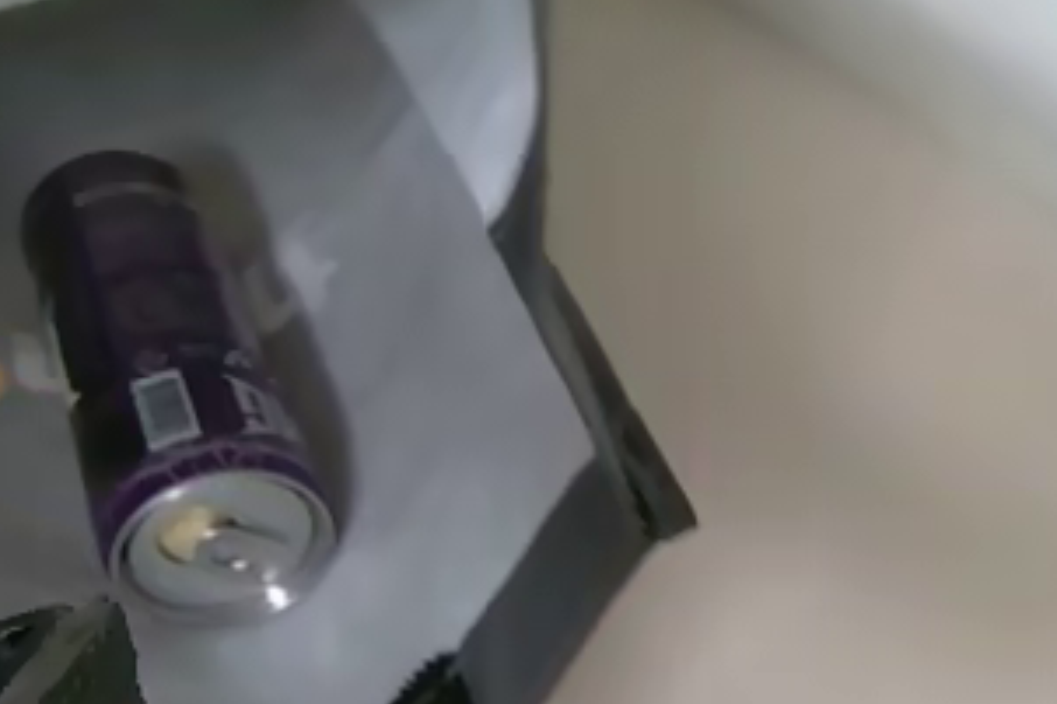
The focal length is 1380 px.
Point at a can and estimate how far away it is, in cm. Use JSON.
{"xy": [208, 509], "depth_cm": 33.9}
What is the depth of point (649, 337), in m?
0.465
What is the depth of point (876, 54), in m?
0.494
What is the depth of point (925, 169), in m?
0.497
